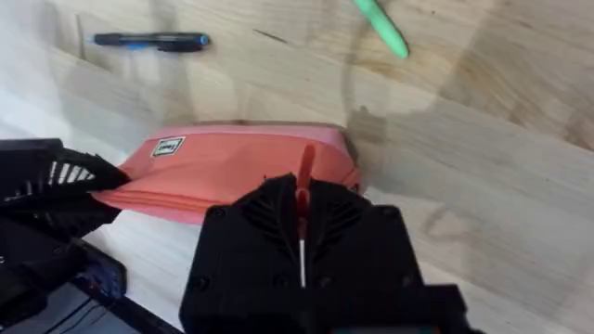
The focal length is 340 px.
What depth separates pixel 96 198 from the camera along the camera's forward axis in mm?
275

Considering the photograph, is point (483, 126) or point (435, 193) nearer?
point (483, 126)

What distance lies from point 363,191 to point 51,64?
0.376m

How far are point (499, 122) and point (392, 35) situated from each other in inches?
3.72

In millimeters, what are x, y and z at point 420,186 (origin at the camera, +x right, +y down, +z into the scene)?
(96, 20, 271)

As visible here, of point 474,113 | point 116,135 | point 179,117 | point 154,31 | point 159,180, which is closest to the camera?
point 474,113

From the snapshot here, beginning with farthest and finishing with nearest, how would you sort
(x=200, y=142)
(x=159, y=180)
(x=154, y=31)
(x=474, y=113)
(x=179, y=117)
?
(x=179, y=117) → (x=154, y=31) → (x=200, y=142) → (x=159, y=180) → (x=474, y=113)

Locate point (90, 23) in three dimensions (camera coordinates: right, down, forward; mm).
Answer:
(-211, -139, 339)

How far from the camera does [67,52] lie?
1.207 feet

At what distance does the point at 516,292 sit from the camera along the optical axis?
10.82 inches

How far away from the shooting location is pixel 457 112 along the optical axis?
0.239 m

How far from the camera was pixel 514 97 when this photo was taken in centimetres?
22.2

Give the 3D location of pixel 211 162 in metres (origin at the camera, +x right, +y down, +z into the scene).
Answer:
(-0.070, 0.000, 0.263)

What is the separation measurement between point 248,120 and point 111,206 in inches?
5.33

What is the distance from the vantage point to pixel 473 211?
262 millimetres

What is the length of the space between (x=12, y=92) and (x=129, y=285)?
1.009 feet

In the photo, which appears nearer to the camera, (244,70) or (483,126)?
(483,126)

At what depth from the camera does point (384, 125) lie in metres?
0.263

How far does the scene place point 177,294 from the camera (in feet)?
1.541

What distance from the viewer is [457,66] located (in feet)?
0.747

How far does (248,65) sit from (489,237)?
0.788 ft

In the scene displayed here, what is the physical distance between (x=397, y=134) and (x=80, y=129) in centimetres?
37.4
